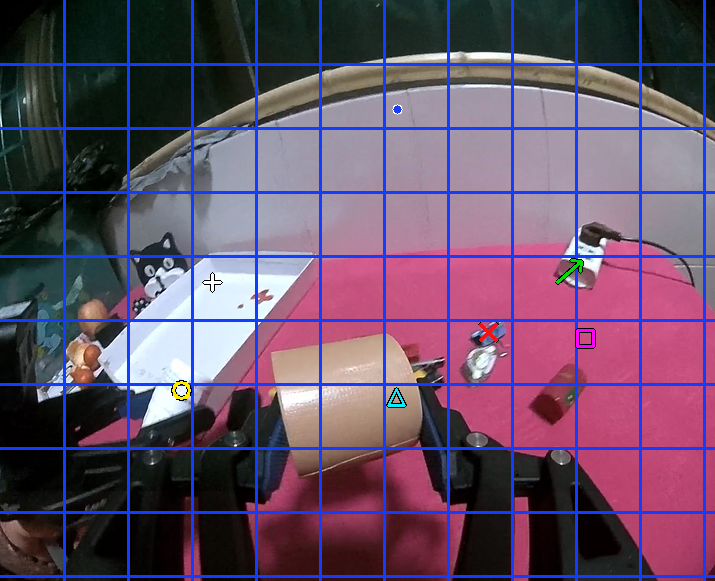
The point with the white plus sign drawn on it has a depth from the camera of 19.9 inches.
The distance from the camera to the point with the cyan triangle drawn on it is 3.7 inches.
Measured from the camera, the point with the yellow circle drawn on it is 5.8 inches away.
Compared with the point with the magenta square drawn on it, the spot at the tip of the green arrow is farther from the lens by 2.3 inches.
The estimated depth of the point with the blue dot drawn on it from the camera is 13.4 inches.
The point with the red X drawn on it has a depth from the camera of 10.2 inches.
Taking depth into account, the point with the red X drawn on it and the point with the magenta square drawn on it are 4.4 inches apart.
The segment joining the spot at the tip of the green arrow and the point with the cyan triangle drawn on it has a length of 13.3 inches.
